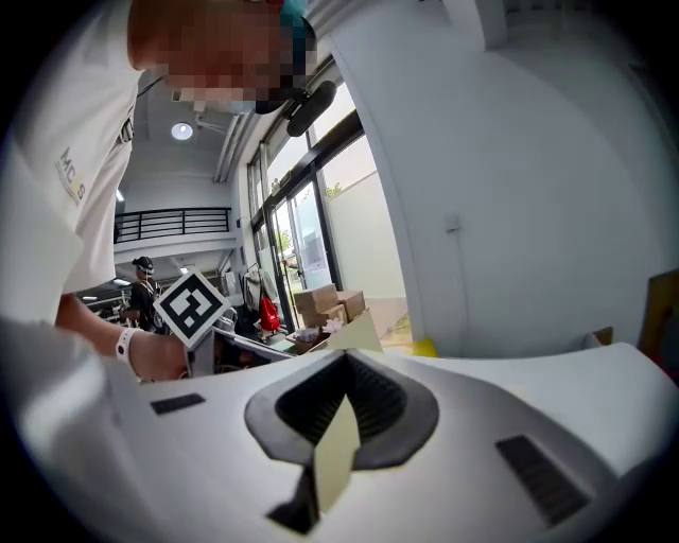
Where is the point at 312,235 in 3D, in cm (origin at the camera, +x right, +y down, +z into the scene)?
(-43.7, -46.5, 216.1)

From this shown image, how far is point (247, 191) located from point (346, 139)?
358.1cm

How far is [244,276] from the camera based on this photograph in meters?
2.75

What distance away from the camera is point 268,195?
3048mm

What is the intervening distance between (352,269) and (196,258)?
233.85 inches

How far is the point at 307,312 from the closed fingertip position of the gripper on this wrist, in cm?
108.8

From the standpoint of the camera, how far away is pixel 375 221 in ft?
4.98

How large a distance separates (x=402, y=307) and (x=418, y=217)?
0.87 metres

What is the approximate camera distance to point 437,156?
77.1 centimetres

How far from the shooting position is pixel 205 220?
384.1cm

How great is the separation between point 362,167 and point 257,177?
3.49m

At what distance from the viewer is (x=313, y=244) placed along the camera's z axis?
216.3cm

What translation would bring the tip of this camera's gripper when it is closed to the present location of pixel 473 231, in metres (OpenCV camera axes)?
(0.715, -0.260, 0.619)

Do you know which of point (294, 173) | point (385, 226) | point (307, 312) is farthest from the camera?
point (294, 173)

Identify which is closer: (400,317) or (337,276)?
(400,317)

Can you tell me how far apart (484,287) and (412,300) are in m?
0.45

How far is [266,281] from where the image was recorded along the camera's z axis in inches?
115.14

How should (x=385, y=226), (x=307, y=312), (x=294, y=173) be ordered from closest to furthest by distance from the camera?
(x=307, y=312) → (x=385, y=226) → (x=294, y=173)

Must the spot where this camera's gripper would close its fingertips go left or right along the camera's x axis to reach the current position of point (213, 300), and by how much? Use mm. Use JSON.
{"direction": "left", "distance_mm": 130}

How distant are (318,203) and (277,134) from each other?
2.59 metres

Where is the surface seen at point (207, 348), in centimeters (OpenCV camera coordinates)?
(-14.0, 8.1, 12.4)

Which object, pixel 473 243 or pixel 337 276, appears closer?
pixel 473 243

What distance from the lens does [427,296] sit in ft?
3.13

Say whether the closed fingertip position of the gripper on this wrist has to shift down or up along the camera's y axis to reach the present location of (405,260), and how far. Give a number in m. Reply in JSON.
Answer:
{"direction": "up", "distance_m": 0.113}

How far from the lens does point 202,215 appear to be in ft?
12.38

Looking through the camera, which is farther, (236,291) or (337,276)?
(236,291)

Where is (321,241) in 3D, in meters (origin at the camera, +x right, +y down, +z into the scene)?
(-0.285, -0.365, 2.031)
